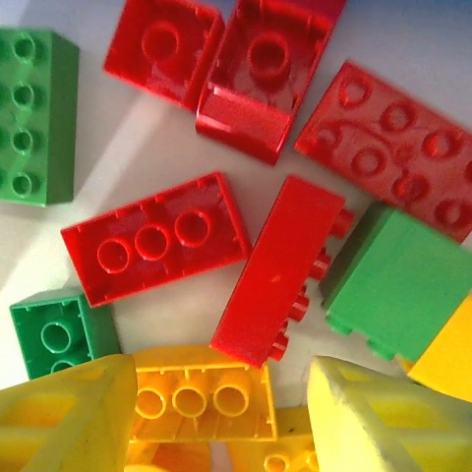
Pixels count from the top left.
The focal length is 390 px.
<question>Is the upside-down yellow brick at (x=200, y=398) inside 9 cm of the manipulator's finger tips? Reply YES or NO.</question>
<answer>YES.</answer>
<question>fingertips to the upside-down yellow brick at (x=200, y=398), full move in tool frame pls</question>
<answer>Left by 0.8 cm, then down by 4.9 cm, then forward by 3.4 cm.</answer>
